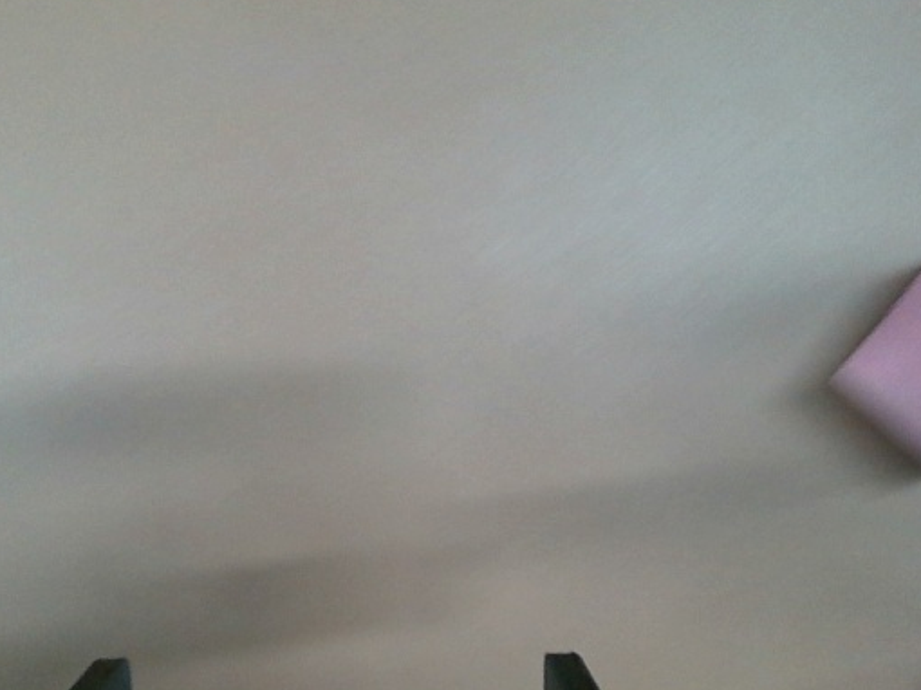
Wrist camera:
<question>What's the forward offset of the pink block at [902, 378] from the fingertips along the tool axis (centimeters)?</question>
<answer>9.5 cm</answer>
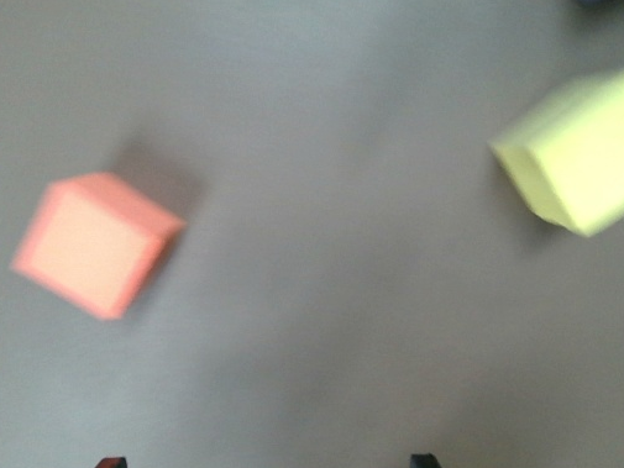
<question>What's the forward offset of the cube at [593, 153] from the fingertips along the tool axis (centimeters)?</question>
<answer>10.3 cm</answer>
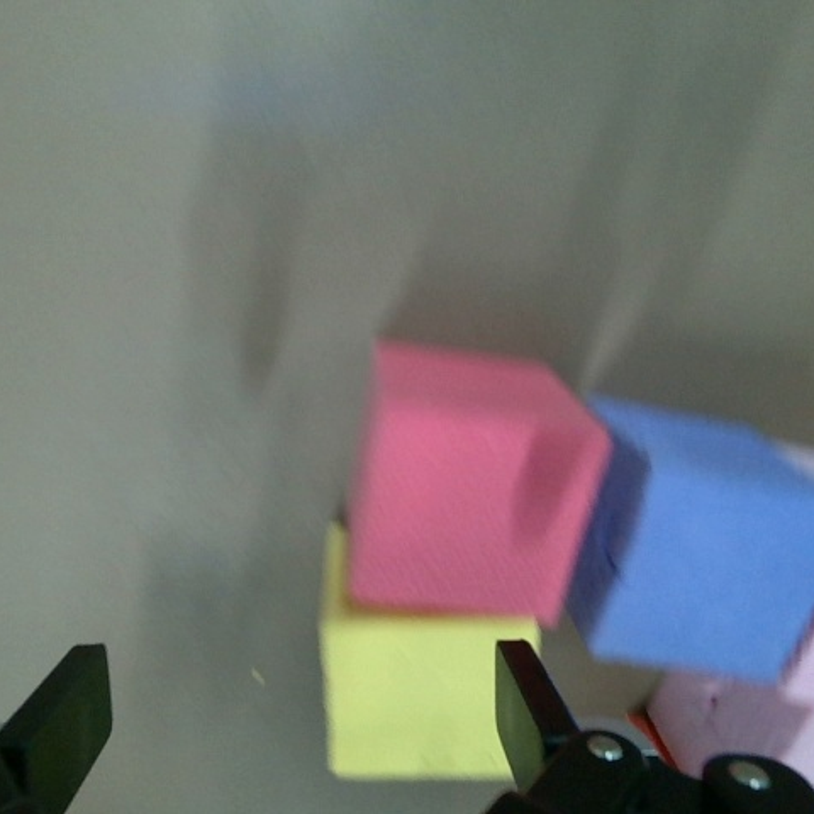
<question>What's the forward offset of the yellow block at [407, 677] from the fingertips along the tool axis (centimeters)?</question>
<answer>2.8 cm</answer>
